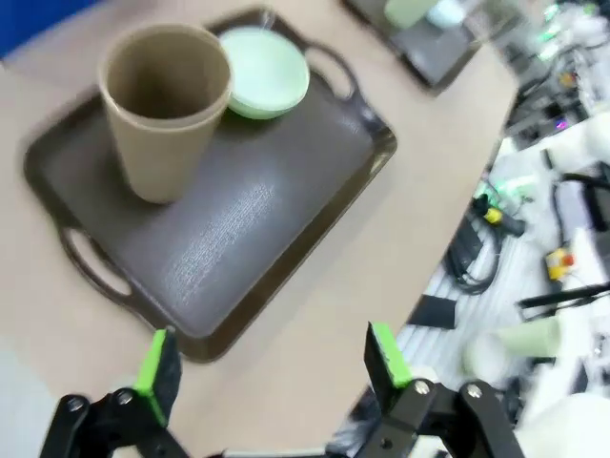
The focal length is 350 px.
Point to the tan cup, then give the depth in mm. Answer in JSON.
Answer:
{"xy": [163, 106], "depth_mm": 274}

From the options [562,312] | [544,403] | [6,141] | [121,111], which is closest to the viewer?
[121,111]

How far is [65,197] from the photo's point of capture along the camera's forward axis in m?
0.29

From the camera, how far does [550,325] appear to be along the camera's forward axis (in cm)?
57.4

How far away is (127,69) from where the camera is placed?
202 mm

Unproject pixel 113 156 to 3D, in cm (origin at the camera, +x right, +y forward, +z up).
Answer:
(-19.1, 31.8, 8.2)

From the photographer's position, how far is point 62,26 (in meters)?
0.32

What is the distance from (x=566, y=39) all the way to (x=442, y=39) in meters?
2.08

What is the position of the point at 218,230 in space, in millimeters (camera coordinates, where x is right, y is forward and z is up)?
(-81, 347, 6)

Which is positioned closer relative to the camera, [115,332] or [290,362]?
[115,332]

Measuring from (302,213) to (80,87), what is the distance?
304mm

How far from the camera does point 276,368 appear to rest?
34.4 cm

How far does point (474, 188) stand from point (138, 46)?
55.2cm

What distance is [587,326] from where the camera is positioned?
2.676ft

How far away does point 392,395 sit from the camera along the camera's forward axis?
0.10m

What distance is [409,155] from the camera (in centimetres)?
49.9

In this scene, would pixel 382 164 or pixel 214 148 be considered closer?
pixel 214 148

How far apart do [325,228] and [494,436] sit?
12.25 inches
